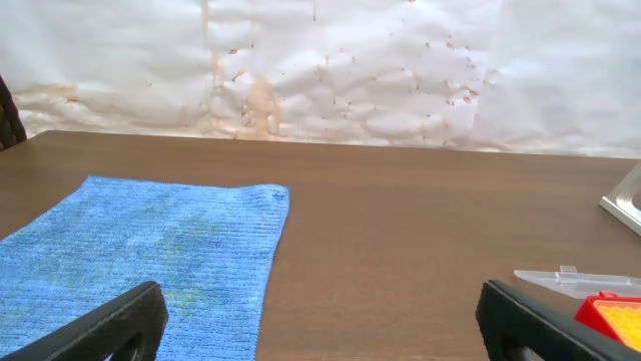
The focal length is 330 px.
Report the horizontal and vertical correction that brings the gripper in line with the tip box at x=611, y=311. Give it in millimeters. 214 millimetres right, 118 millimetres down
lateral delta fingertips to the cloth at x=140, y=250
Give it in millimeters. 202 millimetres left
What distance along the pointing axis separates the jaws from the cloth at x=140, y=250 (millimeters)? 198 millimetres
